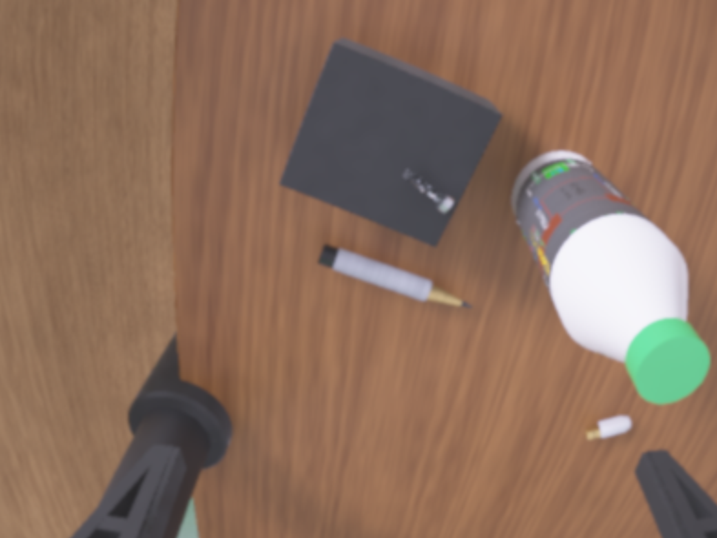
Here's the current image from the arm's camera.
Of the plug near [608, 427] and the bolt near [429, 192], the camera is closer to the bolt.
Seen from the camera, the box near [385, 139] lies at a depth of 286 mm.
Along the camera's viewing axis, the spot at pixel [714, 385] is 396 mm out.
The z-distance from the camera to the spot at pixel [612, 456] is 436 mm.
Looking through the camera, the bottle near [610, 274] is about 208 mm away.
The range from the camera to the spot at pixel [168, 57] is 904 mm.
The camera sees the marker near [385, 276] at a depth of 362 mm.
